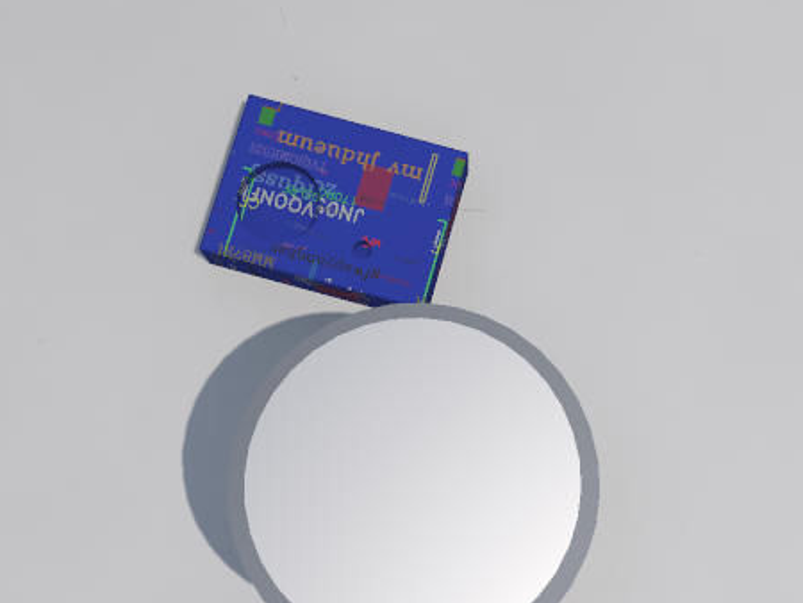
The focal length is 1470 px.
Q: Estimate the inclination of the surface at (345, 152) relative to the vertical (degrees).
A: 90
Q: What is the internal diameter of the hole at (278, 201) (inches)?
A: 0.9
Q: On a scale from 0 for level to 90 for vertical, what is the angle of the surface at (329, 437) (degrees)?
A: 0
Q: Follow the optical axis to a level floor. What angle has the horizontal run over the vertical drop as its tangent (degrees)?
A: 13
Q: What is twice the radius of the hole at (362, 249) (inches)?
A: 0.2
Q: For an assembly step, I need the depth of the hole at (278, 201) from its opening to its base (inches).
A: 0.2
